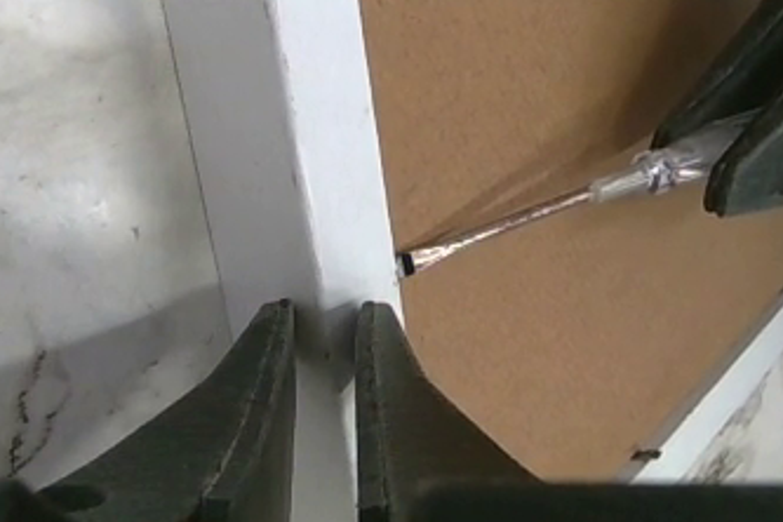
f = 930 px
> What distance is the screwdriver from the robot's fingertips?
9.7cm.
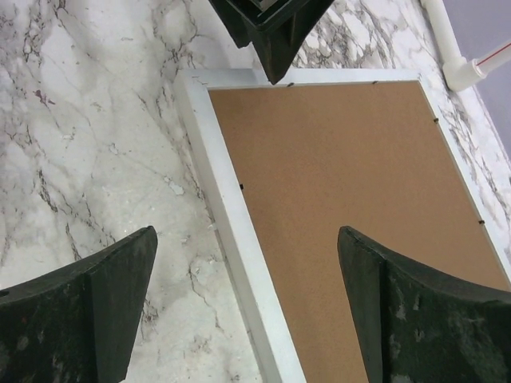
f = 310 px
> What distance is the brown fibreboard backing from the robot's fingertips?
17.9cm.
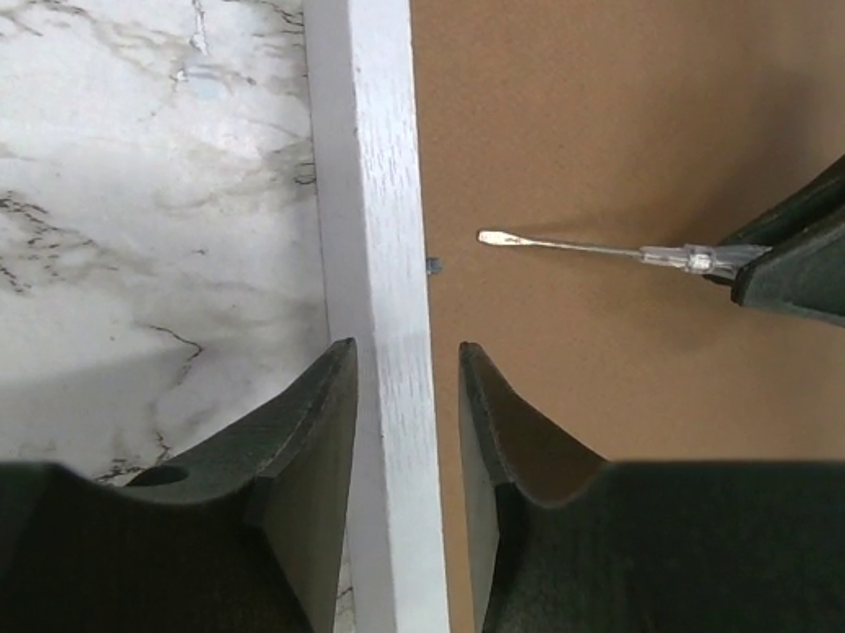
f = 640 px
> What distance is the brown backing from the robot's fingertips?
15.4cm.
